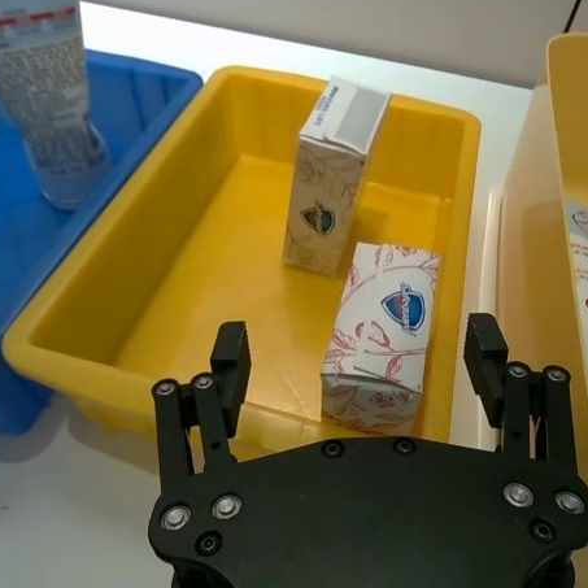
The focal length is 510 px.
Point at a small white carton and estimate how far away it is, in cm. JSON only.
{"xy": [339, 130], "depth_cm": 23.6}
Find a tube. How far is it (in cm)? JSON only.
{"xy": [11, 16], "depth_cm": 23.1}
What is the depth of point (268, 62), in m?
0.466
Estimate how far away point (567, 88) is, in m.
0.312
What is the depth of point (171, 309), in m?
0.293
